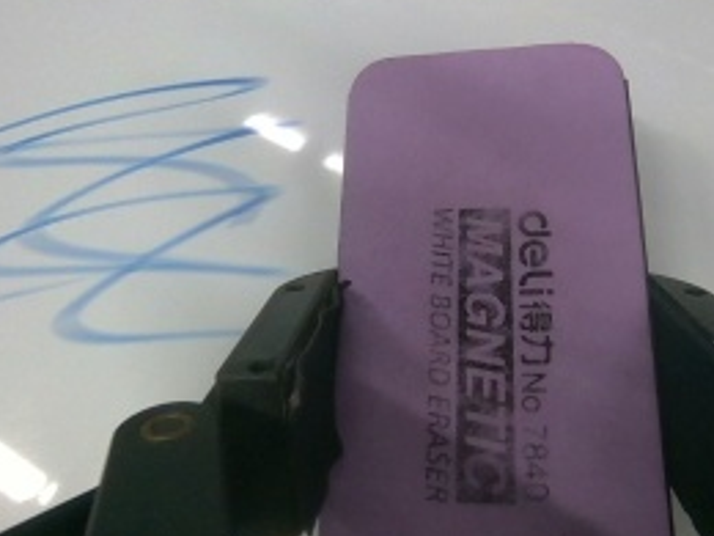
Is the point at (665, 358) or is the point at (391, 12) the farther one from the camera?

The point at (391, 12)

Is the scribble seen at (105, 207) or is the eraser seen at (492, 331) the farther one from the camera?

The scribble

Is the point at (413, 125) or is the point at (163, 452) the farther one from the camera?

The point at (413, 125)

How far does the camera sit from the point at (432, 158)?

93 mm

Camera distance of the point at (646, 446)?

74 mm

